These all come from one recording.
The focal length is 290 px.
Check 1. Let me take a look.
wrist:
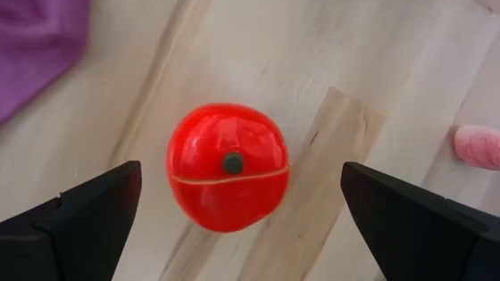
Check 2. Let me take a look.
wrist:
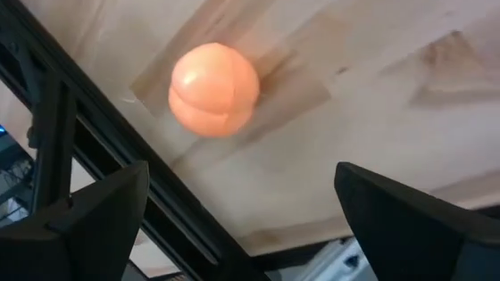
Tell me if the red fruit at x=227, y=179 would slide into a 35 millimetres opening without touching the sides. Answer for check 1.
No

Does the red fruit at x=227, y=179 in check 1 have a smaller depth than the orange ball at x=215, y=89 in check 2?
Yes

